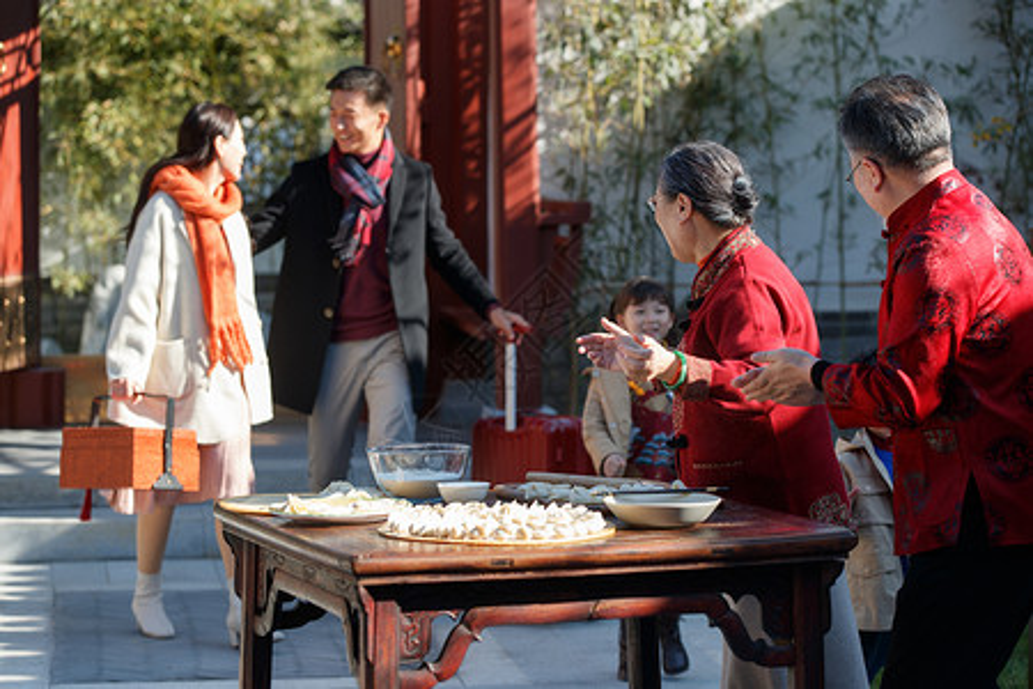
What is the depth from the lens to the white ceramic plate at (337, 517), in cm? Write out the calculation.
Edge pixels: (272, 516), (387, 517)
Physical size across the line of sight ≈ 19.7 cm
Size in pixels = sqrt((387 - 272)^2 + (517 - 516)^2) = 115 px
Focal length ≈ 2620 px
Distance from the camera = focal length * physical size / size in pixels = 2620 * 19.7 / 115 = 448.8 cm
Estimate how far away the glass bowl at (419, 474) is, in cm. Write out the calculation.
Edge pixels: (369, 466), (469, 466)
Physical size across the line of sight ≈ 19.3 cm
Size in pixels = 469 - 369 = 100 px
Distance from the camera = focal length * physical size / size in pixels = 2620 * 19.3 / 100 = 505.7 cm
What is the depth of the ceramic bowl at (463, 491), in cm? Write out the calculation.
Edge pixels: (438, 492), (489, 491)
Physical size across the line of sight ≈ 9.6 cm
Size in pixels = sqrt((489 - 438)^2 + (492 - 491)^2) = 51 px
Distance from the camera = focal length * physical size / size in pixels = 2620 * 9.6 / 51 = 493.2 cm
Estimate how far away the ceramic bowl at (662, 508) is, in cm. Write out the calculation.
Edge pixels: (604, 504), (722, 502)
Physical size across the line of sight ≈ 19.6 cm
Size in pixels = sqrt((722 - 604)^2 + (504 - 502)^2) = 118 px
Distance from the camera = focal length * physical size / size in pixels = 2620 * 19.6 / 118 = 435.2 cm
